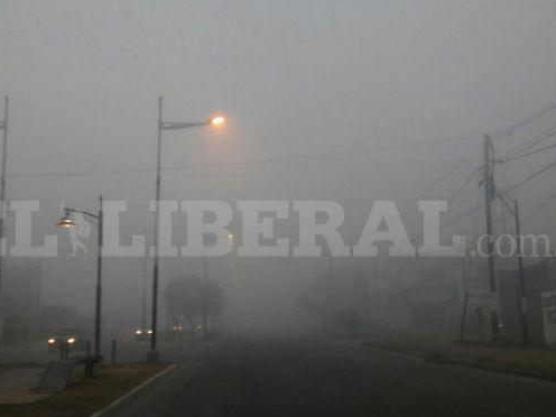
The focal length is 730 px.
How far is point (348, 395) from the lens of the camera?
52.2 ft

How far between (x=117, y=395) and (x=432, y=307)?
6512cm

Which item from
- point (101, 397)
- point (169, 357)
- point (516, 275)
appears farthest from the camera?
point (516, 275)

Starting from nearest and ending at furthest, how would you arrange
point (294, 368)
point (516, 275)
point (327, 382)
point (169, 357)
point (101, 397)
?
point (101, 397) → point (327, 382) → point (294, 368) → point (169, 357) → point (516, 275)

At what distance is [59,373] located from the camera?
1789cm

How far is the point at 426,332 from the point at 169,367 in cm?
4195

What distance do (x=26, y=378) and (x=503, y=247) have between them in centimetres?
3993

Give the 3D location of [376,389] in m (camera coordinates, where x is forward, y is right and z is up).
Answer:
(17.11, 2.31, -4.26)

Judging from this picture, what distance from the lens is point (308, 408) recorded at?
13586mm

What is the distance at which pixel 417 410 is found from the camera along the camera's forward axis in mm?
13116

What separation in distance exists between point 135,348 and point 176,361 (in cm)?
1623

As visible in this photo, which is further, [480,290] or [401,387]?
[480,290]

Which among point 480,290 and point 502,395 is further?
point 480,290

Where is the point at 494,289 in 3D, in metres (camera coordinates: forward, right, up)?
(40.71, 12.12, -4.54)

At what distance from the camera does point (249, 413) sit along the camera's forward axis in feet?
43.5

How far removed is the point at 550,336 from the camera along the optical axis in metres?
41.7

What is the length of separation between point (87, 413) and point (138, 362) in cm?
1688

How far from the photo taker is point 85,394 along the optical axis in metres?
16.3

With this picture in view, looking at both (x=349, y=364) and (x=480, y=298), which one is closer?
(x=349, y=364)

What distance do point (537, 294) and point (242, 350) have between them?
64.3 ft

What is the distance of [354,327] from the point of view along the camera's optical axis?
77.2m

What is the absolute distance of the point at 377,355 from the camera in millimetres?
34088

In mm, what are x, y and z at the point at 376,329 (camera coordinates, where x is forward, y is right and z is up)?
(79630, 10737, -13197)
